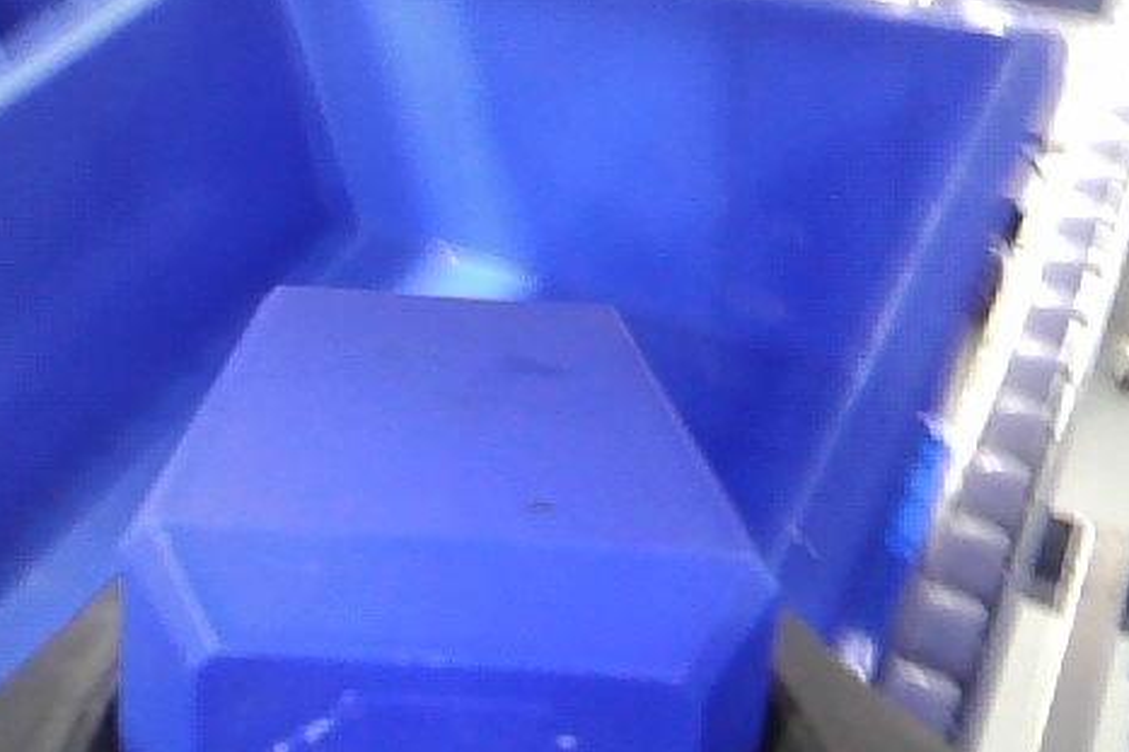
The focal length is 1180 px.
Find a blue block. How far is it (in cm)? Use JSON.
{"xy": [448, 564], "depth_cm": 8.5}
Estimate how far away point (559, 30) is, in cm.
49.3
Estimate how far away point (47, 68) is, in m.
0.46
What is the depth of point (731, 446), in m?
0.50
